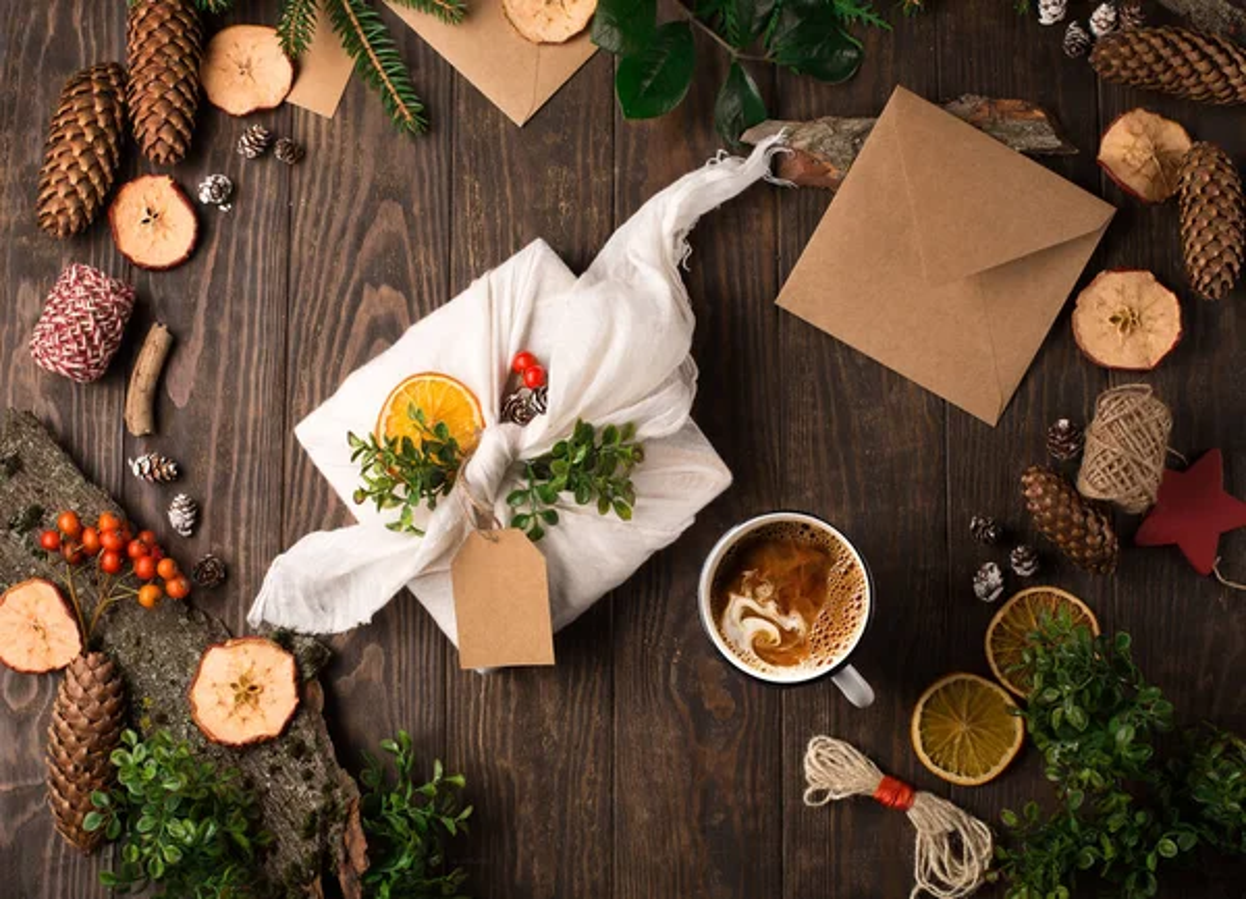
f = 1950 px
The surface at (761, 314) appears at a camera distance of 106.4 centimetres.
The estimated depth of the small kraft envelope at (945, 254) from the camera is 104.3 centimetres.
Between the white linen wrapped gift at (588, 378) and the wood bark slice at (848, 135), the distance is 19.8 centimetres.
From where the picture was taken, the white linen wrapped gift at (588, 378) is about 100.5 centimetres away.
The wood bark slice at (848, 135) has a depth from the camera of 105.1 centimetres.
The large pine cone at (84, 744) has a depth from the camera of 102.6 centimetres.
